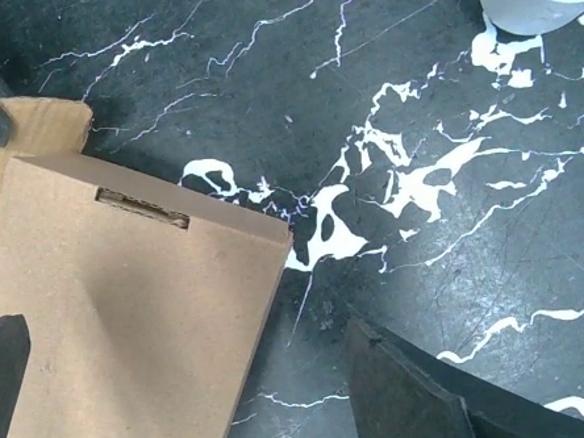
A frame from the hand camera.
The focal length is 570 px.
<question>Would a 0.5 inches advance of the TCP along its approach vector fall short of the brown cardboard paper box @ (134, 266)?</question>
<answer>Yep.</answer>
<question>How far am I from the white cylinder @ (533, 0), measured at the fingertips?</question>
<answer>5.0 inches.</answer>
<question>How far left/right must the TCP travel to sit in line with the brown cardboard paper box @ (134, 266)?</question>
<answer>0.6 inches to the left.</answer>
